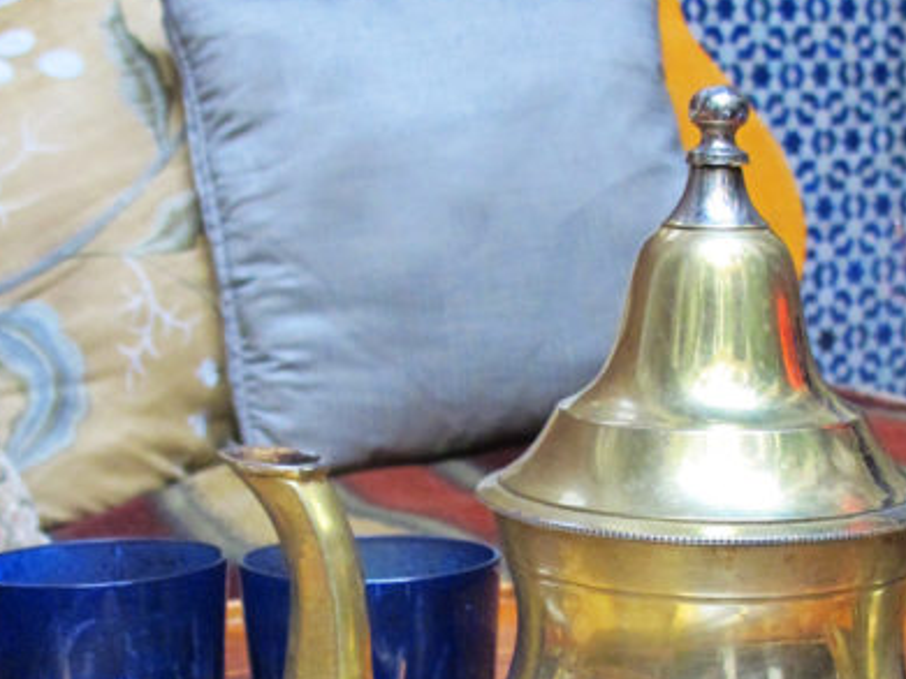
**Give the depth of the teapot lid relative to the camera. Answer in mm. Roughly is fine.**
The teapot lid sits about 596 millimeters away.

**Please tell me the depth of the spot at pixel 738,253 as seen from the camera. Answer in mm. Roughly is fine.**
599 millimeters from the camera.

**How long would a straight line from the spot at pixel 738,253 to the teapot lid near 710,390 be, in mm? Roughly is fine.**
Looks like 29 millimeters.

**Depth reading at the spot at pixel 705,348, in mm? Roughly is fine.**
Approximately 598 millimeters.

